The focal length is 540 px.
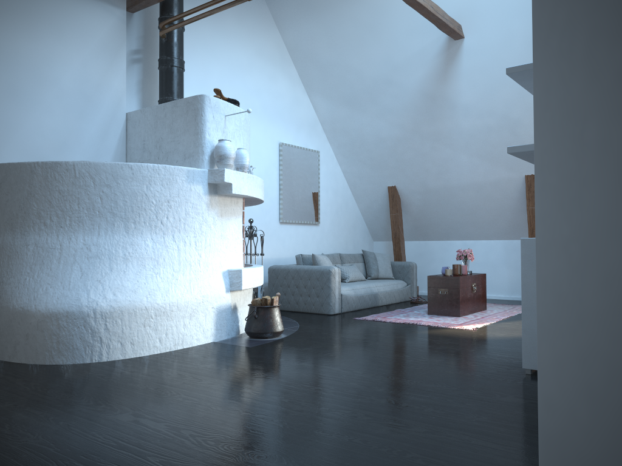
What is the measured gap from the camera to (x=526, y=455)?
2.23 metres

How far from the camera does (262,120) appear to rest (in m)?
7.72

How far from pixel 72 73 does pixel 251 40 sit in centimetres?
297

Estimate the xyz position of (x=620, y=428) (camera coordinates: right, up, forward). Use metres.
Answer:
(0.77, -0.49, 1.34)

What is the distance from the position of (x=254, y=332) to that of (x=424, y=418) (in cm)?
261

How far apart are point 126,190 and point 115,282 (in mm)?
809

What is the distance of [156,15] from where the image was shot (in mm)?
6292

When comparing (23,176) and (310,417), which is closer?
(310,417)

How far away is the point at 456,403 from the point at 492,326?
9.99 feet

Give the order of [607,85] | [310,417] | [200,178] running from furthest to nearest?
[200,178], [310,417], [607,85]

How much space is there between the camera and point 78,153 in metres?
5.30

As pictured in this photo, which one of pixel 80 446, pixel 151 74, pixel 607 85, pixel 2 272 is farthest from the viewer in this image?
pixel 151 74

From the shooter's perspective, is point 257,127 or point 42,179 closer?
point 42,179

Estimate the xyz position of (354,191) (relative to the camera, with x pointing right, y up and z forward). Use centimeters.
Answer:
(76, 73, 947)

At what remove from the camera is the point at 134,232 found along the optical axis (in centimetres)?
456

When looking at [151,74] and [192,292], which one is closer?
[192,292]

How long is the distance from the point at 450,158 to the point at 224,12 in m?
3.83

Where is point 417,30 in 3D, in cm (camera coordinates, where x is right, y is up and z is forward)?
(139, 264, 703)

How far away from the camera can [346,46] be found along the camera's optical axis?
767cm

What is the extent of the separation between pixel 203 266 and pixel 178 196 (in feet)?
2.19

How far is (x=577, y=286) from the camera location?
1513 mm

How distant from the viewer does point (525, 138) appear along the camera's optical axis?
7310 mm

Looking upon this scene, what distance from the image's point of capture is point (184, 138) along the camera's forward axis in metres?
5.17
